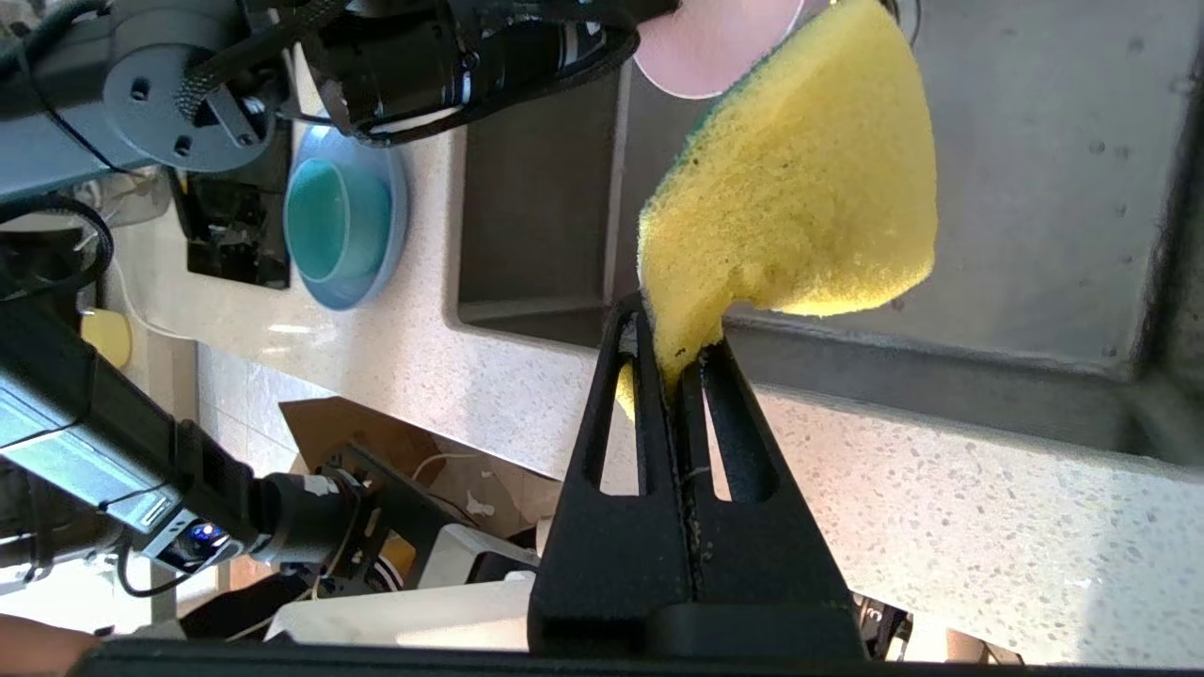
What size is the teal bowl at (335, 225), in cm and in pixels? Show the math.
Actual size: about 11.0 cm
Opposite edges: (326, 282), (345, 165)
Size in the image = sqrt((345 - 326)^2 + (282 - 165)^2) = 119 px
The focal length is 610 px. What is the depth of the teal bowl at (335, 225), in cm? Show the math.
Distance = focal length * actual size / size in the image = 610 * 11.0 / 119 = 56.4 cm
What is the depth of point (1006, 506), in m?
0.280
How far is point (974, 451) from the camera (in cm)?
28.8
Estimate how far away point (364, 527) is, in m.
0.620
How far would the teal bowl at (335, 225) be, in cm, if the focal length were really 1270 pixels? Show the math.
Distance = focal length * actual size / size in the image = 1270 * 11.0 / 119 = 117.4 cm
